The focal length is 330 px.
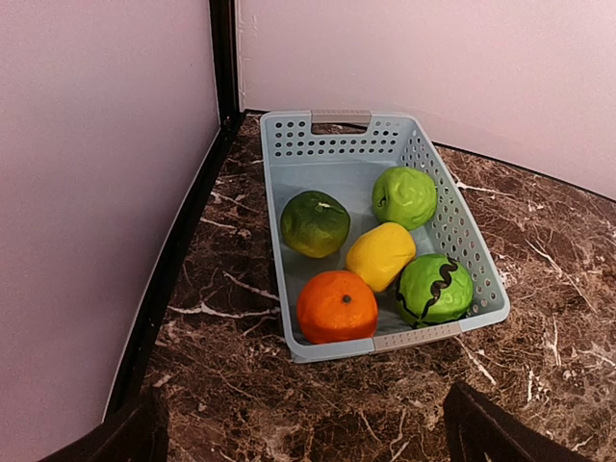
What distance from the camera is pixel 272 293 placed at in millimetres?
346

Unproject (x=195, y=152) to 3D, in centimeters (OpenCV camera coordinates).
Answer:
(-15.8, -12.1, 47.8)

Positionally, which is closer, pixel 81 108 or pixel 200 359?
pixel 81 108

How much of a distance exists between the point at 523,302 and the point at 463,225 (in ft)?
0.500

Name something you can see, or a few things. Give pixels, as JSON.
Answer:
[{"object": "blue basket", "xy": [289, 250]}]

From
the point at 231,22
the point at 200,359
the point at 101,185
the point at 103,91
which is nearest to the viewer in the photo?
the point at 103,91

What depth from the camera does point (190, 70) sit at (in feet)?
1.278

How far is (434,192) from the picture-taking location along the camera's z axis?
0.357 metres

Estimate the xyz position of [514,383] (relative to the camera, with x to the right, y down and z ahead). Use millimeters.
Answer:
(244, 172, 293)

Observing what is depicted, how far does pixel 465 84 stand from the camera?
0.446m

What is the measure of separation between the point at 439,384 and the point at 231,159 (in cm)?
39.0

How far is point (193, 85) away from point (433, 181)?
0.342 metres

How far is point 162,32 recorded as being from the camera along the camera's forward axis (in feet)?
0.967

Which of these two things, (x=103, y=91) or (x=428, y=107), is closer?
(x=103, y=91)

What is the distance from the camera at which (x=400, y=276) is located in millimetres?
313

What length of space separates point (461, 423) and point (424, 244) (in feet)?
1.087

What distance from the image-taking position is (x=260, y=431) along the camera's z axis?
26.3 centimetres

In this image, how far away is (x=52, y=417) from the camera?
0.641 ft
